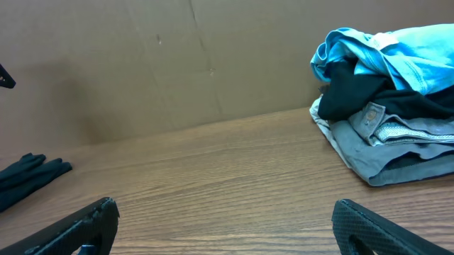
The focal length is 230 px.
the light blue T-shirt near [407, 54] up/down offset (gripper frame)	up: 2.9 centimeters
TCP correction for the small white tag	right: 23.4 centimeters and up: 4.7 centimeters
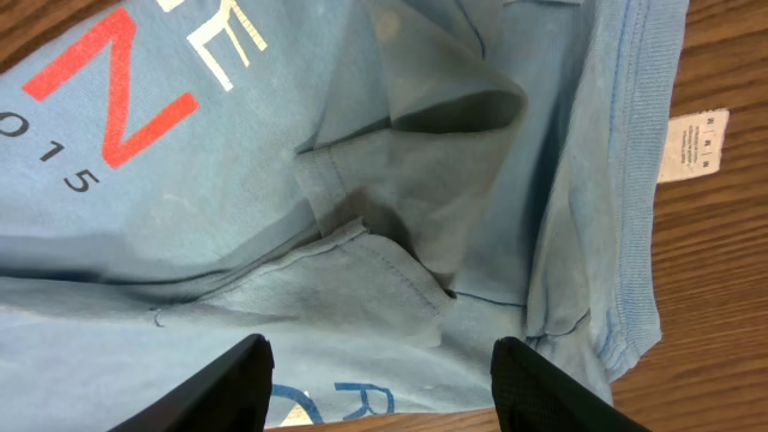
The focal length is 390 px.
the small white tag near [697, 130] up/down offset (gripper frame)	up: 3.8 centimeters
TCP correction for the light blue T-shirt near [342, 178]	left: 1.6 centimeters and up: 1.8 centimeters
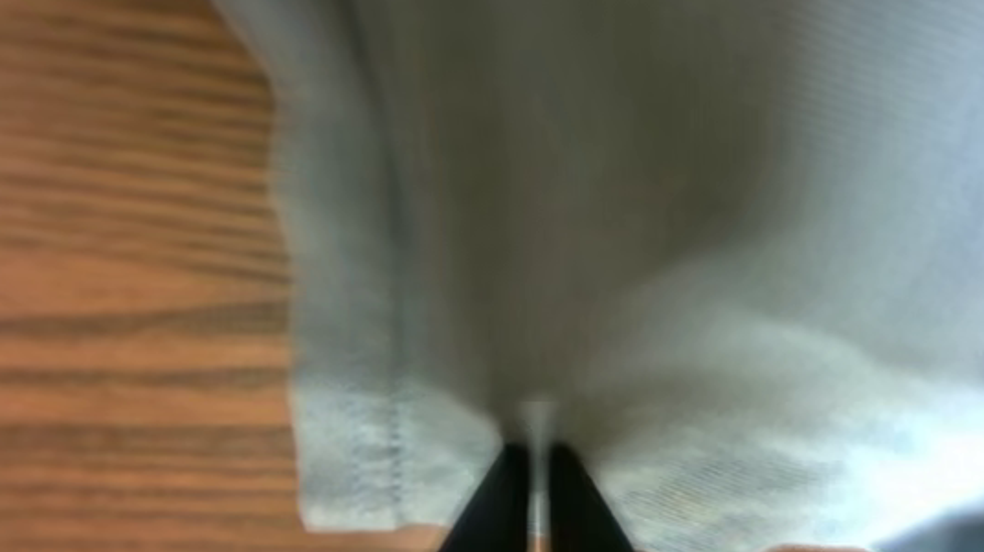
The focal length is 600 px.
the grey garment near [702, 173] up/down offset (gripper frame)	up: 5.2 centimeters
